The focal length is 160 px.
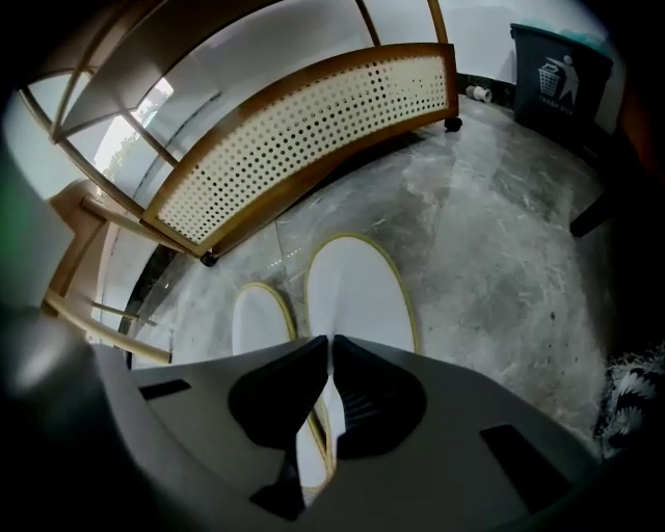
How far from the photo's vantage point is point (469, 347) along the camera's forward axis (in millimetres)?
106

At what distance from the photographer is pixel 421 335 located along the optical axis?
131 mm

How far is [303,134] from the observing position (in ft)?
0.618

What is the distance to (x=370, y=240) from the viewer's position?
198 mm

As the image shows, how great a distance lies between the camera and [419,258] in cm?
16.4

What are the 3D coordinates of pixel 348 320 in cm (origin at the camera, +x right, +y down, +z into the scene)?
(1.6, 6.0, 15.5)

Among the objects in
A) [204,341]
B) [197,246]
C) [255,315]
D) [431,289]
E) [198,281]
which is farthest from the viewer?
[198,281]

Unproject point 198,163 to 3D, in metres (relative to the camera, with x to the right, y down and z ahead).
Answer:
(-0.195, -0.142, 0.164)

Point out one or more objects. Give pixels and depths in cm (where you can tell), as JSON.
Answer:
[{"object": "dark bin", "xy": [561, 74]}, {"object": "cane panel", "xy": [311, 136], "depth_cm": 19.3}]

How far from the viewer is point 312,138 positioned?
196 millimetres

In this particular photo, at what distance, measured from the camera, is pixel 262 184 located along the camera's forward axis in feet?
0.743

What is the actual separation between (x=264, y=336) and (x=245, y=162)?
0.246m

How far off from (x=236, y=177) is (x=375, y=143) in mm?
233

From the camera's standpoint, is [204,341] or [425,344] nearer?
[425,344]

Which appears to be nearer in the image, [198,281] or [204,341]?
[204,341]

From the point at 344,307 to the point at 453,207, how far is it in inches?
7.58

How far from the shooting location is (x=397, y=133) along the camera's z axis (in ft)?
0.707

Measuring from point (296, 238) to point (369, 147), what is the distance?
199 mm
